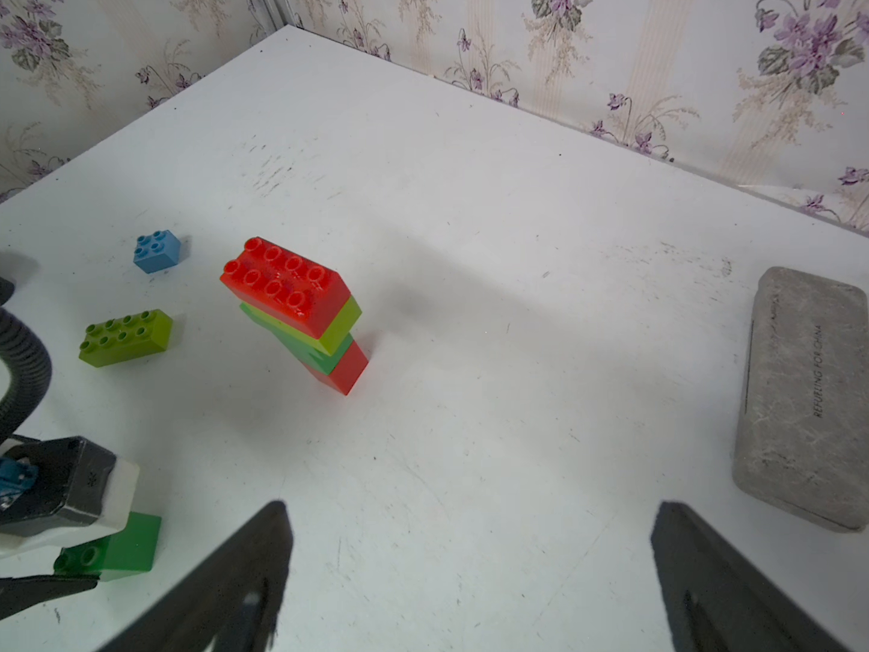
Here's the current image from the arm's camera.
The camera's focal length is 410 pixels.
tool tip to the lime brick at [123, 338], distance please
No need to be exact.
40 cm
How far are you from the grey block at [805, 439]? Measure from the fingertips. No need to be exact.
26 cm
